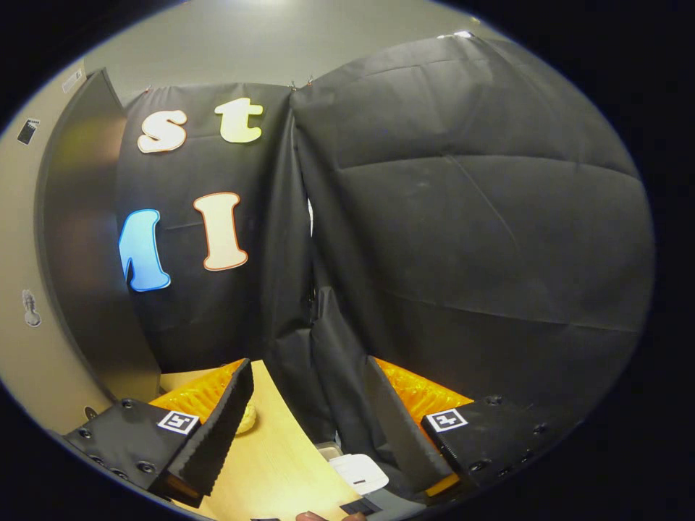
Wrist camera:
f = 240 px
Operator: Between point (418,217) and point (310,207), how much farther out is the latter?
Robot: From the viewpoint, point (310,207) is farther than point (418,217) by approximately 29.4cm.
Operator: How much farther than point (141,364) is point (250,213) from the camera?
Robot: Relative to point (141,364), point (250,213) is further back by 46.8cm.
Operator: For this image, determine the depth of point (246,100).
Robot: Point (246,100) has a depth from the camera of 69.6cm.
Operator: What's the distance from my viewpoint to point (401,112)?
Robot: Point (401,112) has a depth from the camera of 47.4cm.
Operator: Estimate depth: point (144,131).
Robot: The camera depth at point (144,131) is 44.4cm.
